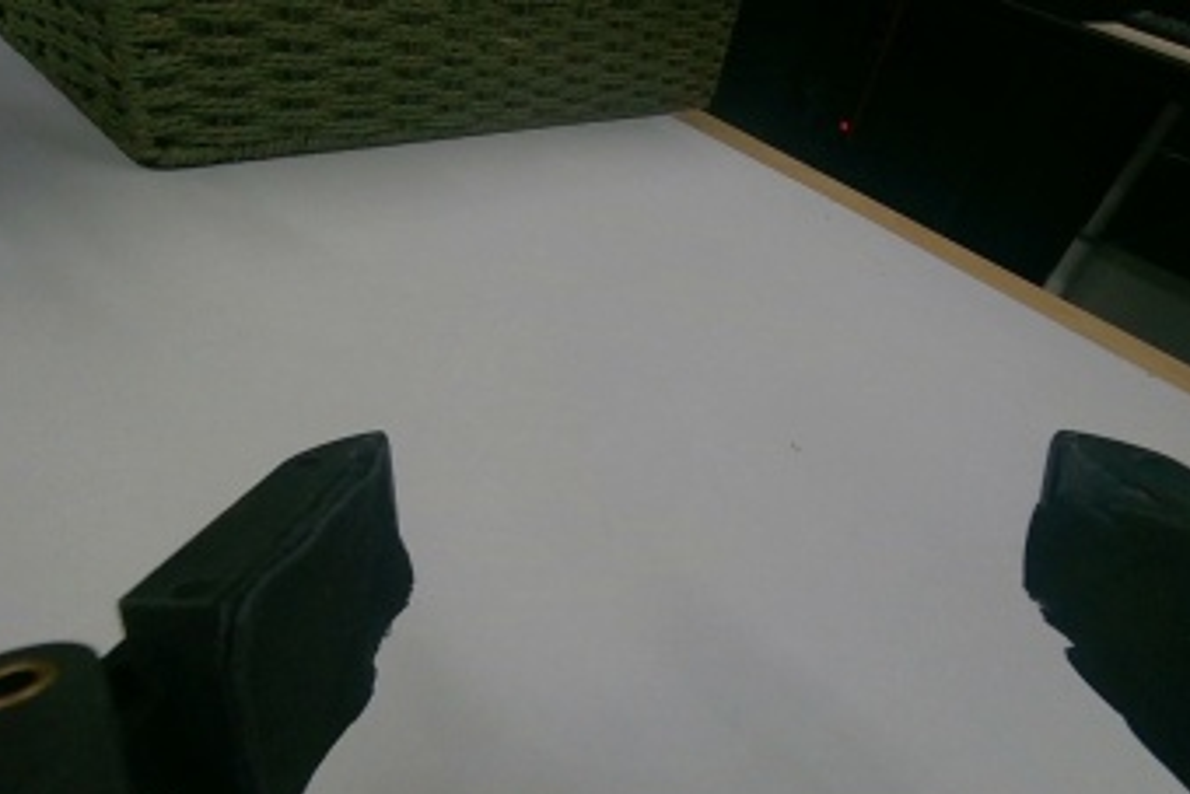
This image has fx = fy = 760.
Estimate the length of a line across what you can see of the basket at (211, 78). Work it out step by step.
Actual size ≈ 37.0 cm
Edges: (57, 83), (712, 83)
Size in pixels = 712 − 57 = 655 px
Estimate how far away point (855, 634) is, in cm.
20.9
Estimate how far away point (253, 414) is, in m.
0.215
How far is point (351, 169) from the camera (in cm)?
34.6
